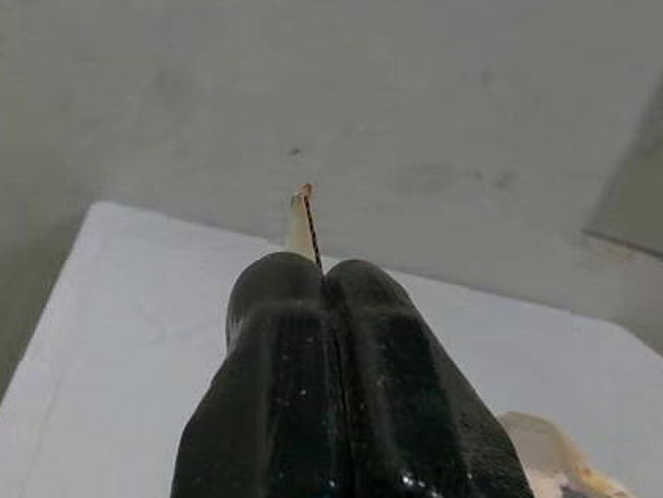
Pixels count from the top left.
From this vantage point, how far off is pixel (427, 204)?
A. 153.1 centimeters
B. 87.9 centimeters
B
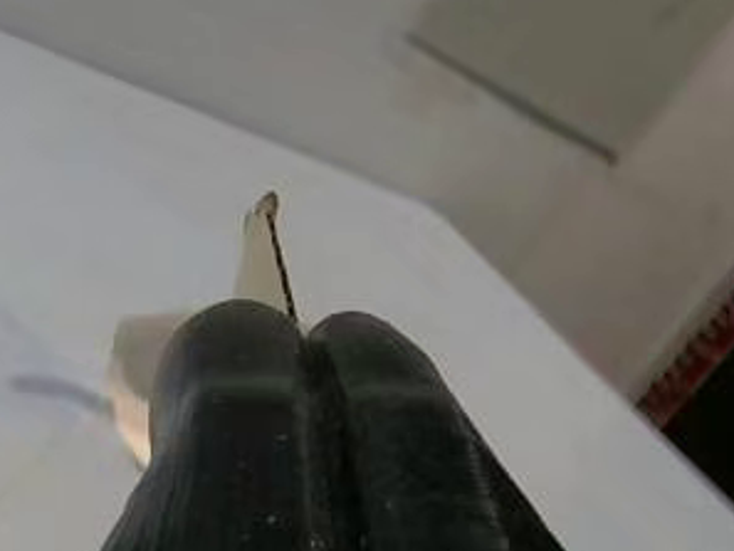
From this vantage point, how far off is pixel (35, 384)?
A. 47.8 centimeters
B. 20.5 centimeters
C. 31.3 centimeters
C
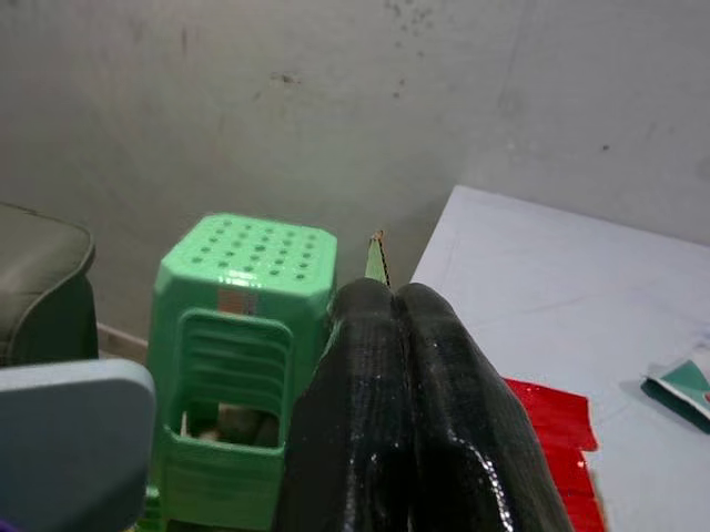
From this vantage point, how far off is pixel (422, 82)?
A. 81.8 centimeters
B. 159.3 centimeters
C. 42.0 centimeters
A
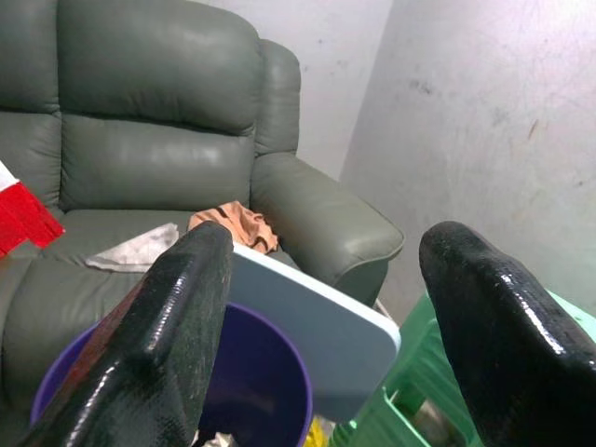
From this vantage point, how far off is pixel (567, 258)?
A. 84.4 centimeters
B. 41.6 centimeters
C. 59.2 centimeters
A
